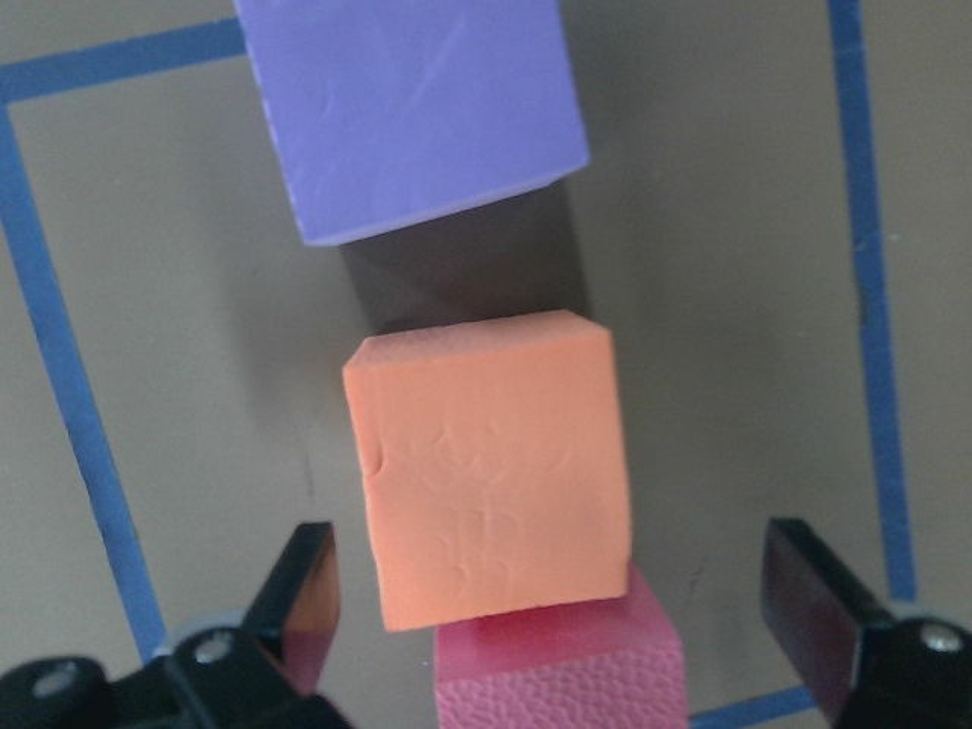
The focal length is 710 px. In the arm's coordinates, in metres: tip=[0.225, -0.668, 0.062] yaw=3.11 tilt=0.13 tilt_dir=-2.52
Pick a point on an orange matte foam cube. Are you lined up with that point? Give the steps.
Orange matte foam cube: at (488, 421)
Going straight down, the gripper lands at: (549, 534)
Error right in the image ≈ -0.014 m
Error up in the image ≈ 0.027 m
Image right, in the arm's axes = (cos(yaw), sin(yaw)) = (cos(3.11), sin(3.11)) = (-1.000, 0.032)
Image up, in the arm's axes = (-sin(yaw), cos(yaw)) = (-0.032, -1.000)
Move = error right × image right + error up × image up = -0.014 × (-1.000, 0.032) + 0.027 × (-0.032, -1.000) = (0.013, -0.027) m
Goal = tip + move = (0.225, -0.668) + (0.013, -0.027) = (0.238, -0.695) m
Distance to move = √(0.013² + (-0.027)²) = 0.030 m
Lined up (within 0.02 m)? 0.030 ≥ 0.02, so no
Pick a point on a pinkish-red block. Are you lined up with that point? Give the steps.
Pinkish-red block: at (599, 664)
Going straight down, the gripper lands at: (549, 534)
Error right in the image ≈ 0.012 m
Error up in the image ≈ -0.033 m
Image right, in the arm's axes = (cos(yaw), sin(yaw)) = (cos(3.11), sin(3.11)) = (-1.000, 0.032)
Image up, in the arm's axes = (-sin(yaw), cos(yaw)) = (-0.032, -1.000)
Move = error right × image right + error up × image up = 0.012 × (-1.000, 0.032) + (-0.033) × (-0.032, -1.000) = (-0.011, 0.033) m
Goal = tip + move = (0.225, -0.668) + (-0.011, 0.033) = (0.214, -0.635) m
Distance to move = √((-0.011)² + 0.033²) = 0.035 m
Lined up (within 0.02 m)? 0.035 ≥ 0.02, so no
